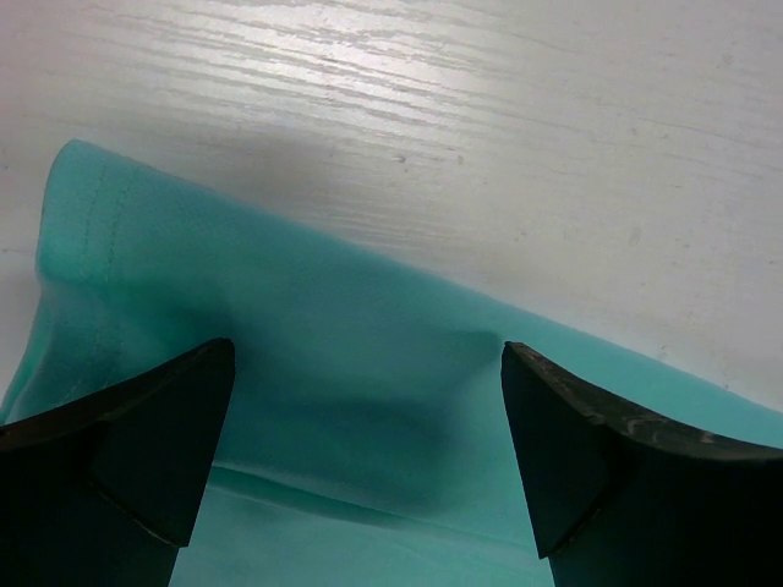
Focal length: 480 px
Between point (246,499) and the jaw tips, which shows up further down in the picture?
In the picture, point (246,499) appears further down.

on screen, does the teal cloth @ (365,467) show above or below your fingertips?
In the shot, the teal cloth @ (365,467) is below the fingertips.

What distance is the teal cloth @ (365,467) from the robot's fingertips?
Around 5.3cm to the teal cloth @ (365,467).

